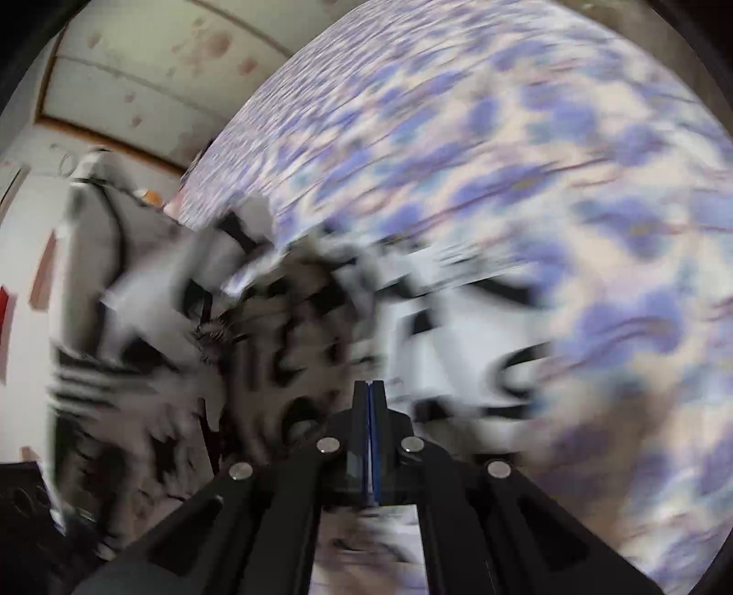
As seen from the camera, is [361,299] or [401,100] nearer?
[361,299]

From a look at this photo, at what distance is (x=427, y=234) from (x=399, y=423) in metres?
0.18

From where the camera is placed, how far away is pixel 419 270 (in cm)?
22.2

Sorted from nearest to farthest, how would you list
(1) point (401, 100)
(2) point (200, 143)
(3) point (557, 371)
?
1. (3) point (557, 371)
2. (1) point (401, 100)
3. (2) point (200, 143)

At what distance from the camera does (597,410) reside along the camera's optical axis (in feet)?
0.41

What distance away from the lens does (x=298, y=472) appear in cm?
6.5

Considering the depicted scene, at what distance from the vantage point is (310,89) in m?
0.50

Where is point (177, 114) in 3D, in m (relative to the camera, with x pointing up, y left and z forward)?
(1.518, 1.451, 1.334)

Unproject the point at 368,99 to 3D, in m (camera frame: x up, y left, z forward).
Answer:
(0.327, 0.001, 0.333)

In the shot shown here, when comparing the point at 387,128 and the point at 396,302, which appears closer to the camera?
the point at 396,302

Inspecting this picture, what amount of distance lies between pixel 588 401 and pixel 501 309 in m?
0.09

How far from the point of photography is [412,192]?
0.821 ft

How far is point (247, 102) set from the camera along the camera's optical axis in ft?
3.17

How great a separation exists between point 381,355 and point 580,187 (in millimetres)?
205

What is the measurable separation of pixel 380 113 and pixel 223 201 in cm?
51.0

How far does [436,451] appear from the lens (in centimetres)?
7.6

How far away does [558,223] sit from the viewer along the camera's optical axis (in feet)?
0.53

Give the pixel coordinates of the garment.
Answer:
[257,330]
